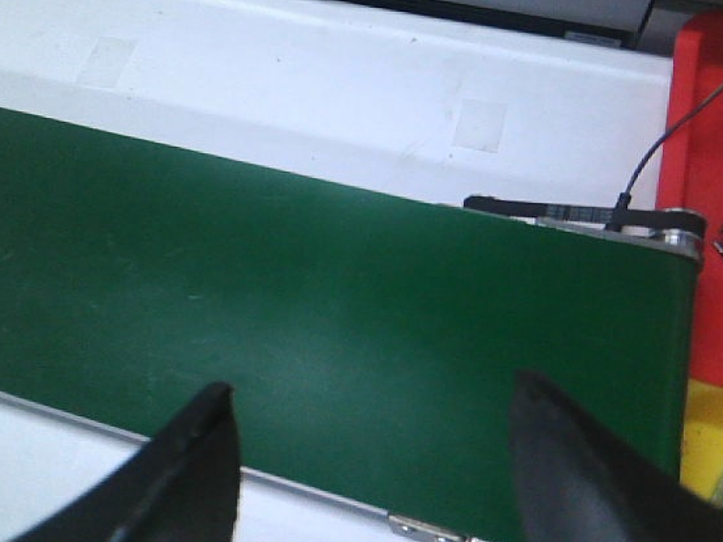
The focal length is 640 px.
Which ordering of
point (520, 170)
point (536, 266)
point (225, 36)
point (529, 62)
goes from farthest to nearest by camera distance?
point (225, 36) → point (529, 62) → point (520, 170) → point (536, 266)

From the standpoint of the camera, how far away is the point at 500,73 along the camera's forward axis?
0.445 metres

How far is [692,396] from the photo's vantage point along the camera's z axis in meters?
0.323

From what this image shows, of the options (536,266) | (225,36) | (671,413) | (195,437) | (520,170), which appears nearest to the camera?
(195,437)

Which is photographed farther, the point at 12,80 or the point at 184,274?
the point at 12,80

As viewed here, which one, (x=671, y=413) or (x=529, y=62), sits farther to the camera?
(x=529, y=62)

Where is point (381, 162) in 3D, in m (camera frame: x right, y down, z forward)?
(0.013, -0.071, 0.420)

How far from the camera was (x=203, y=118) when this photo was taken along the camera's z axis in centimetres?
44.7

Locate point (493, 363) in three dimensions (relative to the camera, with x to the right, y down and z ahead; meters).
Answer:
(0.059, 0.041, 0.289)

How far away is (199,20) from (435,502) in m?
0.392

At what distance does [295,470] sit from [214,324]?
78 millimetres

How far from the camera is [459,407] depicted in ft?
0.925

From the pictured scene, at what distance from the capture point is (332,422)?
0.283m

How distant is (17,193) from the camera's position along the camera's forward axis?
0.345 metres

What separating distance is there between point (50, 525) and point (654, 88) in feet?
1.485

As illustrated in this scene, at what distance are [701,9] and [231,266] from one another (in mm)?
342

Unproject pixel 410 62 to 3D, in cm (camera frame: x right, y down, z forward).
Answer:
(3.5, -14.9, 45.6)

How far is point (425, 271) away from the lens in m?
0.310

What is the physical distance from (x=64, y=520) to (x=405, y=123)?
38.6 cm

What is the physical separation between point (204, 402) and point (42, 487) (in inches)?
11.81

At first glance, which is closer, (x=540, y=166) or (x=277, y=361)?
(x=277, y=361)

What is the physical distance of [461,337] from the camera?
0.295m

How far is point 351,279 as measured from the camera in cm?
31.1
